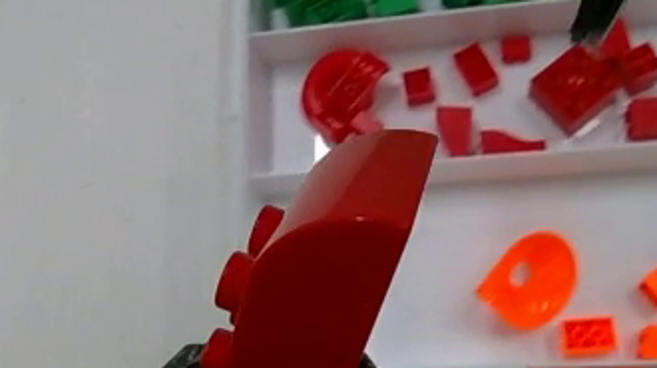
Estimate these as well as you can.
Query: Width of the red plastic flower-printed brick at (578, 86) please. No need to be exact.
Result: ~36mm
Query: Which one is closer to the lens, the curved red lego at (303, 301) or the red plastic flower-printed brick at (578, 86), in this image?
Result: The curved red lego
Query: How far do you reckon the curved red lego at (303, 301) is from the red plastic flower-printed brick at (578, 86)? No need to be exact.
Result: ~318mm
